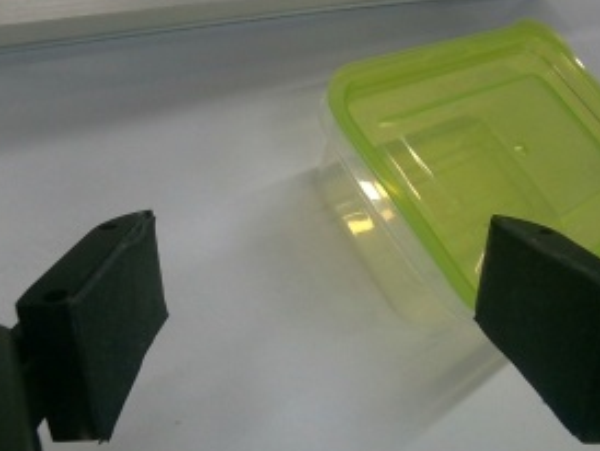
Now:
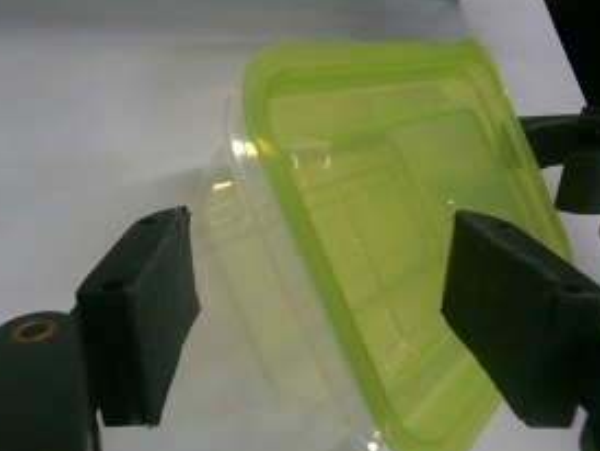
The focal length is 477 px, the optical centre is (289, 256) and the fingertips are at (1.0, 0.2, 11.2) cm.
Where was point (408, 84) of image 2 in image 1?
[469, 69]
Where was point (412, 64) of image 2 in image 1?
[467, 52]
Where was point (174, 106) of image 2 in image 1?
[291, 130]
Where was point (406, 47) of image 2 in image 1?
[458, 41]
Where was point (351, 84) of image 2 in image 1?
[415, 80]
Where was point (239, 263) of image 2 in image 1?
[358, 226]
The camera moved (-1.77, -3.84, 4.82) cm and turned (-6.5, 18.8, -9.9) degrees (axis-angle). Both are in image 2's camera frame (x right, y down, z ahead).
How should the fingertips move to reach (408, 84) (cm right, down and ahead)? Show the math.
In image 1: (469, 69)
Lens distortion: small
Corrected for the turn = (469, 69) rotated by (6.5, -18.8, 9.9) degrees = (342, 41)
Shift in x = 342 - 408 = -66 px
Pixels from centre = 342 - 289 = 53 px
Depth = (focal length * move right - pixels from centre * move ahead) / shift = (477 * (-1.77) - 53 * 4.82) / (-66) = (-844.29 - 255.46) / (-66) = -1099.75 / (-66) = 16.7 cm
Right of the camera = (x - centre x) * depth / focal length = (408 - 289) * 16.7 / 477 = 4.2 cm
Down from the camera = (y - centre y) * depth / focal length = (84 - 256) * 16.7 / 477 = -6.0 cm
Offset = (right, down, depth) - fingertips = (4.2, -6.0, 16.7) - (1.0, 0.2, 11.2) = (3.2, -6.2, 5.5) cm
Would closing now pinch that exact spot? no
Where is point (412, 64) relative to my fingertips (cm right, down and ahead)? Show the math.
In image 1: (467, 52)
Lens distortion: small
Corrected for the turn = (467, 52) rotated by (6.5, -18.8, 9.9) degrees = (343, 23)
Shift in x = 343 - 412 = -69 px
Pixels from centre = 343 - 289 = 54 px
Depth = (focal length * move right - pixels from centre * move ahead) / shift = (477 * (-1.77) - 54 * 4.82) / (-69) = (-844.29 - 260.28) / (-69) = -1104.57 / (-69) = 16.0 cm
Right of the camera = (x - centre x) * depth / focal length = (412 - 289) * 16.0 / 477 = 4.1 cm
Down from the camera = (y - centre y) * depth / focal length = (64 - 256) * 16.0 / 477 = -6.4 cm
Offset = (right, down, depth) - fingertips = (4.1, -6.4, 16.0) - (1.0, 0.2, 11.2) = (3.1, -6.6, 4.8) cm
Would closing now pinch that exact spot? no
